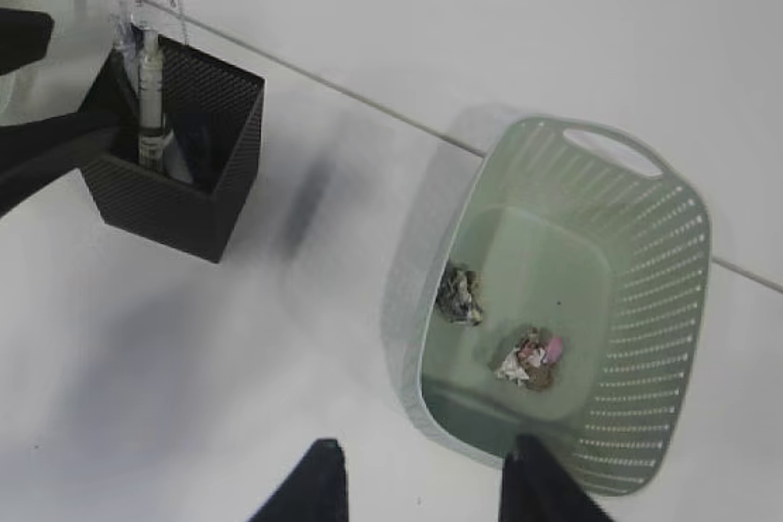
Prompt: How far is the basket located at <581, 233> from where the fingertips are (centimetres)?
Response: 40.2

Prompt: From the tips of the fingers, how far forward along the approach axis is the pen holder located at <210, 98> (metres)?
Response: 0.301

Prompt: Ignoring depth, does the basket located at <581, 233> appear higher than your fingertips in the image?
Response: yes

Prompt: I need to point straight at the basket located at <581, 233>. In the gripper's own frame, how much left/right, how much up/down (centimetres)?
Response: right: 12.1, then down: 8.2

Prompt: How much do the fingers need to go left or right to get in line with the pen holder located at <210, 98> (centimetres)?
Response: left: 11.1

